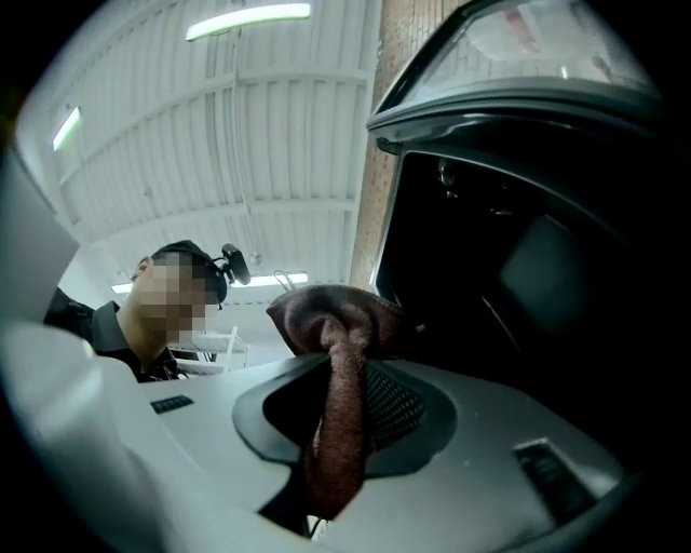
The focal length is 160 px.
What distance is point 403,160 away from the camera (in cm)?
23.0

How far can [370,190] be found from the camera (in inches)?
52.02

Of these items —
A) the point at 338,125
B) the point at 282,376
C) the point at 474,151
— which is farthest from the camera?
the point at 338,125

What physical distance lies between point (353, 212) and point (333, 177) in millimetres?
497

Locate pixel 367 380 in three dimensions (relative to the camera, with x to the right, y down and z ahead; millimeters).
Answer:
(14, 71, 95)

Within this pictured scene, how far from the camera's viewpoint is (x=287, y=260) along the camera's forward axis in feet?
8.112

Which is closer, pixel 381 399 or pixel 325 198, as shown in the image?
pixel 381 399

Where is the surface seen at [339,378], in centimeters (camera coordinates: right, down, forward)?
(-0.5, 6.9, 9.6)

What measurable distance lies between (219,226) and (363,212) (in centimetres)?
192.6

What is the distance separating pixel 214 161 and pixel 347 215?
1.806m

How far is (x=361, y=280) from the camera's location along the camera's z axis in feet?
5.973

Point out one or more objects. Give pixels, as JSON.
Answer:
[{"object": "cloth", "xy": [340, 422]}]

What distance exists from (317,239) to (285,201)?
2.281 ft

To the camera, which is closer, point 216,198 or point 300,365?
point 300,365

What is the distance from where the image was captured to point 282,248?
231.5 cm

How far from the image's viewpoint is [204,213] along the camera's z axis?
166.6 centimetres

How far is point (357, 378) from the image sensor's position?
9.8 cm

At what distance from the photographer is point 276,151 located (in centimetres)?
148.9
